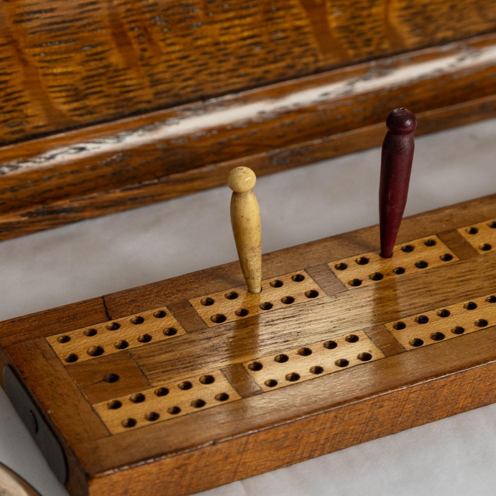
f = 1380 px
[request] Set the gripper width for the dark red peg seen at (395, 175): how wide is it in metres? Leave out the unit.
[reply] 0.007
[request] How far is the peg rounded head seen at (401, 121) from me, looking through this camera in metres? Leave out the unit.
[reply] 0.323
